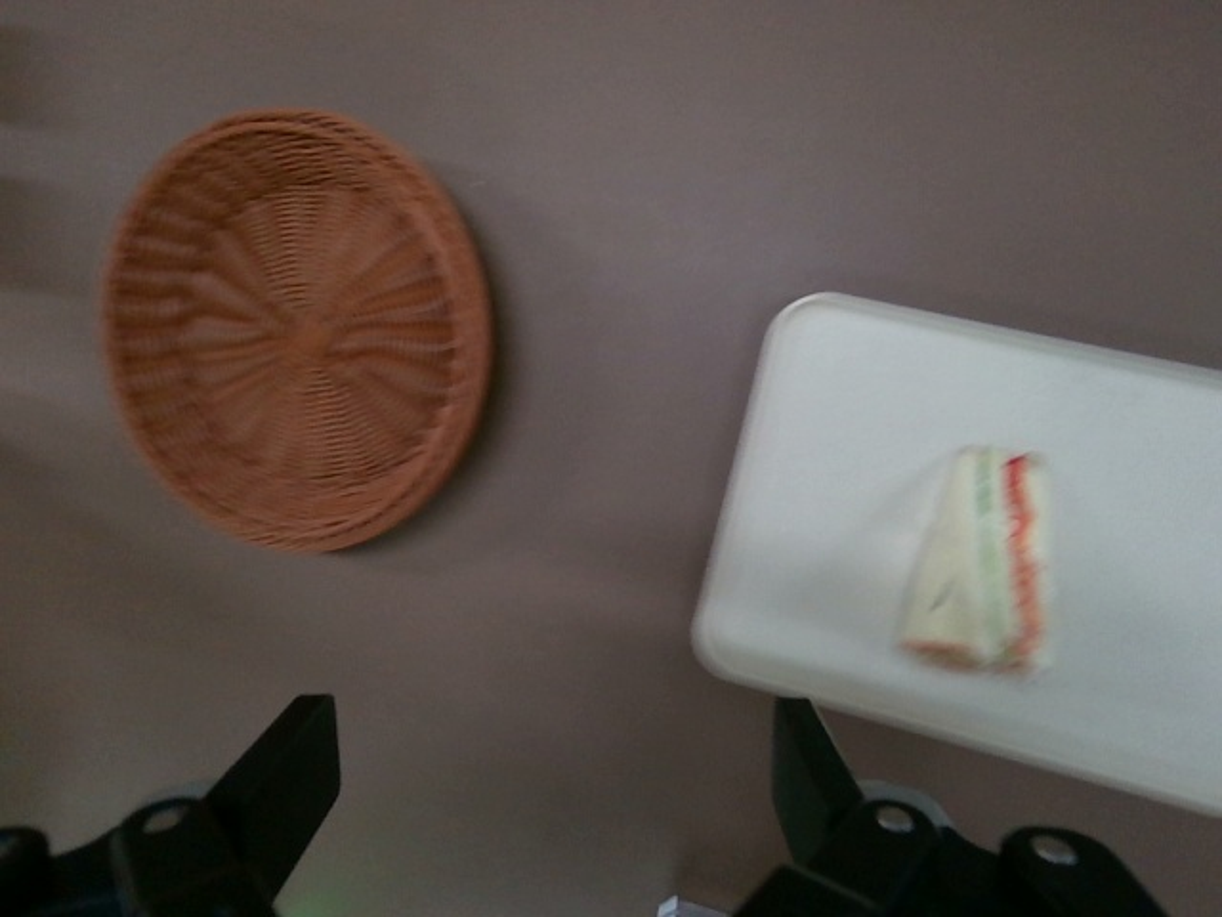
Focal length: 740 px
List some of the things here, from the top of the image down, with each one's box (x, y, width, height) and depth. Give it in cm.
- brown wicker basket: [103, 111, 390, 441]; 53.7 cm
- white tray: [693, 294, 529, 520]; 48.1 cm

